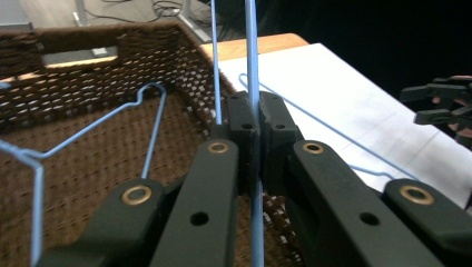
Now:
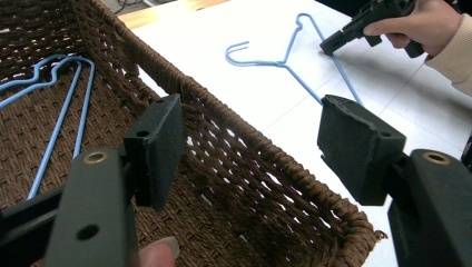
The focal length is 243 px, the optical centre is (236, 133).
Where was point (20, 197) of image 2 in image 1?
hidden
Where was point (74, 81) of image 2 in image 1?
[161, 106]
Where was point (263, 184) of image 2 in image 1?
hidden
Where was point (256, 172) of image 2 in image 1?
hidden
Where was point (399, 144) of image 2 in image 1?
on the gripper
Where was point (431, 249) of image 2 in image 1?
on the gripper
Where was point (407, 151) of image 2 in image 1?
hidden
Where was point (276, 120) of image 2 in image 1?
hidden
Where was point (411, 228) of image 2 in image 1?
on the gripper
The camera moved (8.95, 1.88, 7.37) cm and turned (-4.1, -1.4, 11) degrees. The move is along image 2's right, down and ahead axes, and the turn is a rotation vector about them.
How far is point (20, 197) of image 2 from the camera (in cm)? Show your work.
In image 1: hidden, so can't triangulate
Depth by eye ≈ 21.2 cm
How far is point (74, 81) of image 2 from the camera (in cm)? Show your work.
In image 1: (161, 106)
Lens distortion: small
Without the rotation = (161, 106) rotated by (4.1, 1.4, -11) degrees = (161, 103)
Parallax in x = 161 - 74 = 87 px
Pixels from centre = 161 - 236 = -75 px
Depth = (focal length × move right - pixels from centre × move ahead) / parallax = (243 × 8.95 - (-75) × 7.37) / 87 = (2174.85 - (-552.75)) / 87 = 2727.6 / 87 = 31.4 cm
